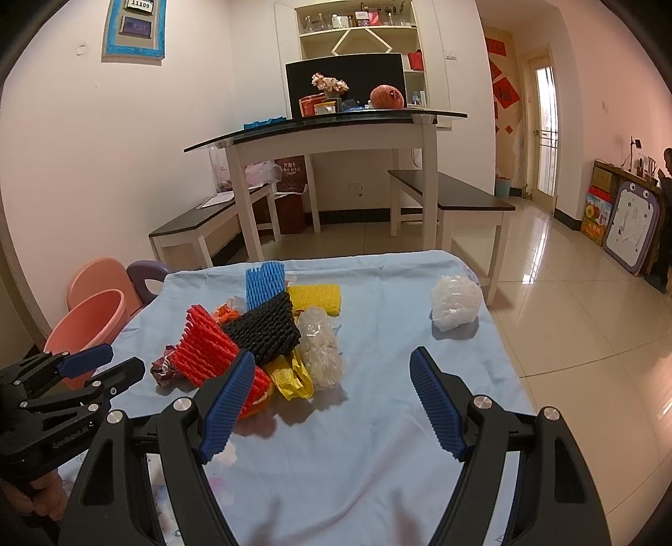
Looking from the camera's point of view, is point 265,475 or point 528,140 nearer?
point 265,475

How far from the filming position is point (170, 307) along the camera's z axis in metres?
0.358

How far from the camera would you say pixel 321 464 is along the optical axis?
0.164 metres

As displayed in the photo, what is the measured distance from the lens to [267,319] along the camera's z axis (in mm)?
226

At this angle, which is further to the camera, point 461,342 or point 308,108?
point 308,108

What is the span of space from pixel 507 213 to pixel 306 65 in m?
1.381

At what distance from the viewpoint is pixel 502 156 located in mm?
2328

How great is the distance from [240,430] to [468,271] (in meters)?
0.361

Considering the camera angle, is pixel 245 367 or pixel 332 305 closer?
pixel 245 367

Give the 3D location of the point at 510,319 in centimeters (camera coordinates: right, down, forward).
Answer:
(74.1, 14.2, 90.3)

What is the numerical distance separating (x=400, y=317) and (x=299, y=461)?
0.644 feet

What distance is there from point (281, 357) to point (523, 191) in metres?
3.543

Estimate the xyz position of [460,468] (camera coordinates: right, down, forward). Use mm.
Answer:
(94, 137, 141)

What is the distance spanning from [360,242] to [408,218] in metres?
0.469

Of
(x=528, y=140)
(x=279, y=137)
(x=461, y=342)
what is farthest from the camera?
(x=528, y=140)

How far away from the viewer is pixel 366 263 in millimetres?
389

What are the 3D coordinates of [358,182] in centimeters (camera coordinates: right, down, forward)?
(17.6, -76.1, 180.7)

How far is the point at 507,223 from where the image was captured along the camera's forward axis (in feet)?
2.574

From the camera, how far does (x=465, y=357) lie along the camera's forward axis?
0.232 m

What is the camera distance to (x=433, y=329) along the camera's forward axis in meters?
0.273

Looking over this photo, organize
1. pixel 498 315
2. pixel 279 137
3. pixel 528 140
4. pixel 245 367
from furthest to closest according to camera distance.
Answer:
pixel 528 140, pixel 498 315, pixel 279 137, pixel 245 367

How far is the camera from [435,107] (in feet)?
4.600

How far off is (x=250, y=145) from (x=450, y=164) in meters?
1.534
